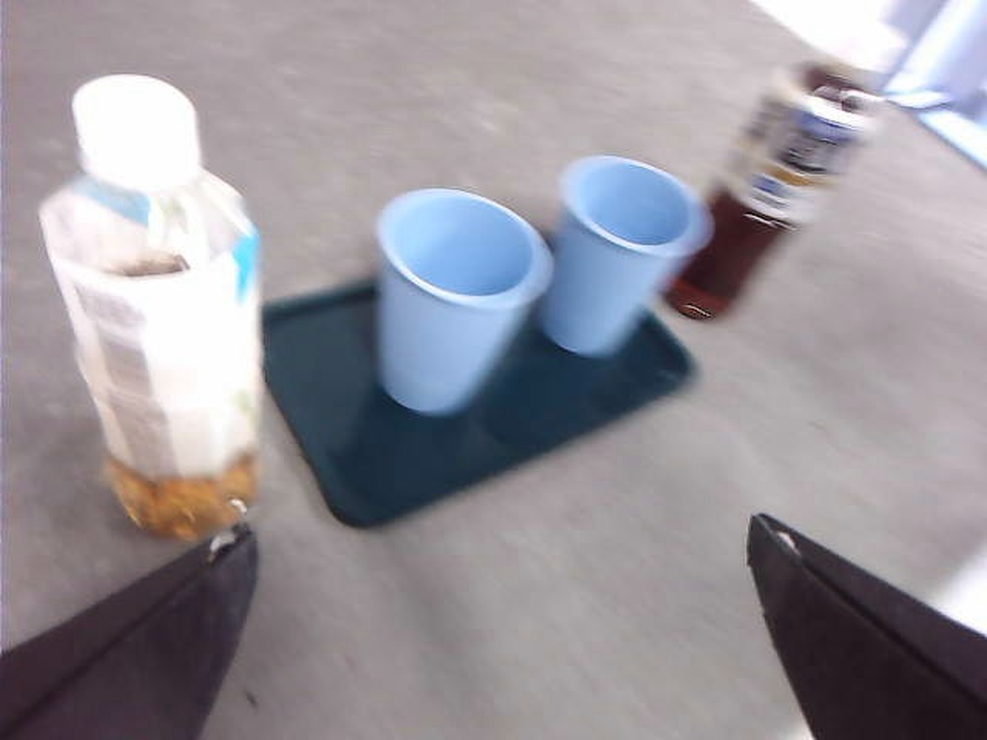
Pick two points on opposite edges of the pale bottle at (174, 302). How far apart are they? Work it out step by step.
Real span ≈ 6.4 cm
Edges: (72, 330), (260, 279)
Span in the image = √((260 − 72)² + (330 − 279)²) = 195 px
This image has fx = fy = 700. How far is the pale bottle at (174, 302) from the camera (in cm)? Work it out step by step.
Depth = focal length × real span ÷ span in the image = 700 × 6.4 ÷ 195 = 23.0 cm
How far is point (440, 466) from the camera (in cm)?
39.7
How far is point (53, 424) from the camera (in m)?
0.358
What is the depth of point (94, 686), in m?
0.082
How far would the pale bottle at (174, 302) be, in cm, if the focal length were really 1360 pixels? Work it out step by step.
Depth = focal length × real span ÷ span in the image = 1360 × 6.4 ÷ 195 = 44.6 cm
